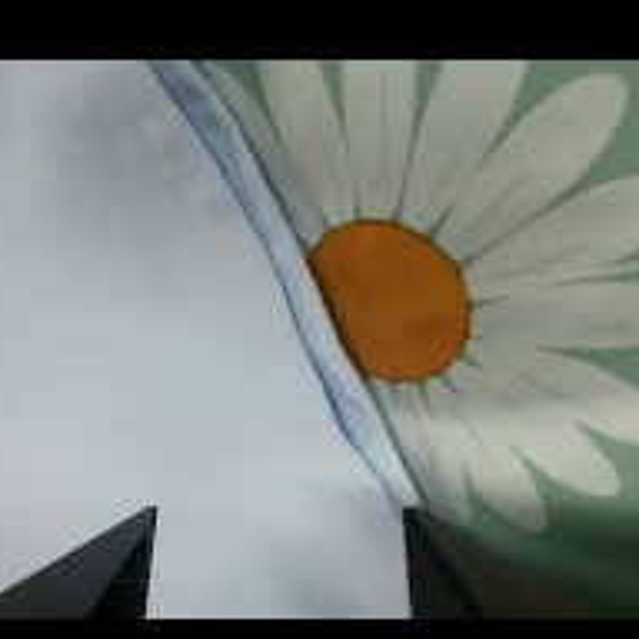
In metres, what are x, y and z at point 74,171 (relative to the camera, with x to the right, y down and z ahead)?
(-0.062, -0.038, 0.194)

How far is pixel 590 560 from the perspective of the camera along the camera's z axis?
0.589ft

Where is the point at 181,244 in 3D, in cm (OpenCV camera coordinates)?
(-3.4, -1.8, 18.8)

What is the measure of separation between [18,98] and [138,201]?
1.55 inches

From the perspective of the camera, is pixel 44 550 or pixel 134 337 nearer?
pixel 134 337

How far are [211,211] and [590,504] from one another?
10.9 centimetres

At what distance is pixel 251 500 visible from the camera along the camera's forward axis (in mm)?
220

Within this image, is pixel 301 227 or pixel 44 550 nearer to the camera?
pixel 301 227

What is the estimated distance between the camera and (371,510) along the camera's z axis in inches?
7.89

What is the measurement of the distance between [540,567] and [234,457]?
0.282 ft

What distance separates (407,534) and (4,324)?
0.141 m

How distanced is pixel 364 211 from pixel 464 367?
41 mm

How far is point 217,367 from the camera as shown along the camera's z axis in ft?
0.660

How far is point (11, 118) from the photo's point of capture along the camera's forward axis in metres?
0.194

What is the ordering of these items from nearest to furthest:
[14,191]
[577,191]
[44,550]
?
[577,191] → [14,191] → [44,550]

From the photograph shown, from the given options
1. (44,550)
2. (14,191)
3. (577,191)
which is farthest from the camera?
(44,550)

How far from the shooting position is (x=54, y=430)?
0.250 metres

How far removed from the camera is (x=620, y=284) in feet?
0.485

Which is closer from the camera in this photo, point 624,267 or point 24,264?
point 624,267

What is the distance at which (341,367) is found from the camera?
0.601ft

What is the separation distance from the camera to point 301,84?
0.156 meters

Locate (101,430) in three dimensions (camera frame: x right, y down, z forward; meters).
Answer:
(-0.069, 0.035, 0.238)

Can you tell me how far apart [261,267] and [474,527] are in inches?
3.31
